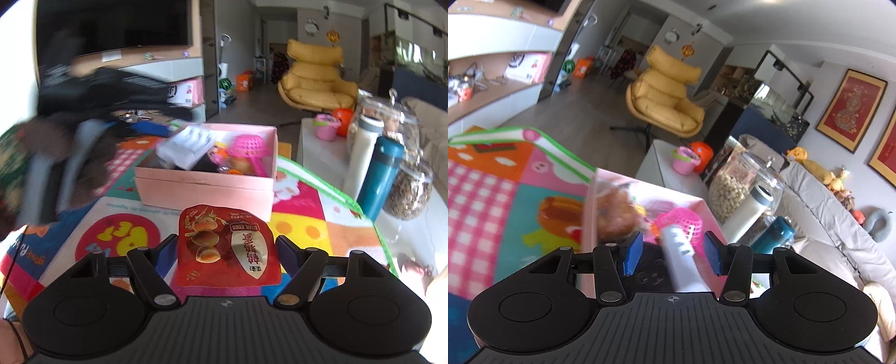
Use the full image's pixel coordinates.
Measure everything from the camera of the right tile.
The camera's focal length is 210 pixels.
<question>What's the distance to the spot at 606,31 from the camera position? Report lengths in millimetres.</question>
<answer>I'd estimate 3576mm.</answer>
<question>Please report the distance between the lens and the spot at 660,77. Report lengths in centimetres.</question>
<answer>That's 197.2cm.</answer>
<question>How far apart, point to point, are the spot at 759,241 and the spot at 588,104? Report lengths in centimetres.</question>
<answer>My estimate is 246.4cm.</answer>
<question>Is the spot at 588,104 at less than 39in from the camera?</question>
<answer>No</answer>
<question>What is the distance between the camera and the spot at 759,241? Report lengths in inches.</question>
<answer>Close to 18.1in.</answer>
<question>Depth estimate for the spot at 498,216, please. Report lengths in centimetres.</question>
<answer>Approximately 19.3cm.</answer>
